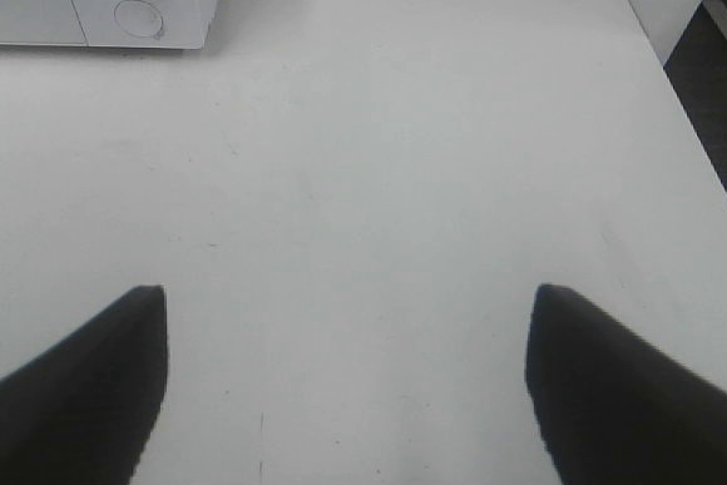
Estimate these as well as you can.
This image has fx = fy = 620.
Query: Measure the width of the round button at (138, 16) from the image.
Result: Roughly 3.5 cm.
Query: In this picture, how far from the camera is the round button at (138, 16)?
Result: That's 48.5 cm.
